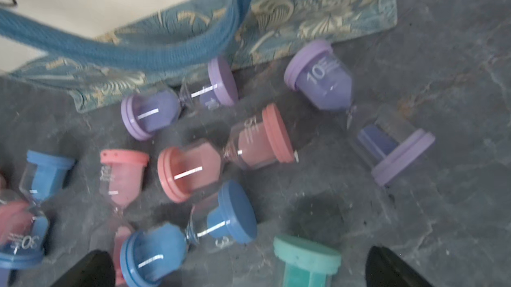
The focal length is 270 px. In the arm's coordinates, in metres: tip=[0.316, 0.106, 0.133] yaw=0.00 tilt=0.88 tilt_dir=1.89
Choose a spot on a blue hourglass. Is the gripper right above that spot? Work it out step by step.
Blue hourglass: at (187, 240)
Where the gripper would land: (290, 242)
Gap right in the image ≈ -0.083 m
Gap up in the image ≈ -0.003 m
Image right, in the arm's axes = (cos(yaw), sin(yaw)) = (cos(0.00), sin(0.00)) = (1.000, 0.000)
Image up, in the arm's axes = (-sin(yaw), cos(yaw)) = (0.000, 1.000)
Move = gap right * image right + gap up * image up = -0.083 * (1.000, 0.000) + (-0.003) * (0.000, 1.000) = (-0.083, -0.003) m
Goal = tip + move = (0.316, 0.106) + (-0.083, -0.003) = (0.233, 0.103) m
Distance to move = sqrt((-0.083)^2 + (-0.003)^2) = 0.083 m
Lined up (within 0.02 m)? 0.083 >= 0.02, so no
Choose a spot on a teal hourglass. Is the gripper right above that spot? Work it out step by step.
Teal hourglass: at (305, 279)
Where the gripper would land: (290, 242)
Gap right in the image ≈ 0.007 m
Gap up in the image ≈ -0.020 m
Image right, in the arm's axes = (cos(yaw), sin(yaw)) = (cos(0.00), sin(0.00)) = (1.000, 0.000)
Image up, in the arm's axes = (-sin(yaw), cos(yaw)) = (0.000, 1.000)
Move = gap right * image right + gap up * image up = 0.007 * (1.000, 0.000) + (-0.020) * (0.000, 1.000) = (0.007, -0.020) m
Goal = tip + move = (0.316, 0.106) + (0.007, -0.020) = (0.323, 0.086) m
Distance to move = sqrt(0.007^2 + (-0.020)^2) = 0.021 m
Lined up (within 0.02 m)? 0.021 >= 0.02, so no
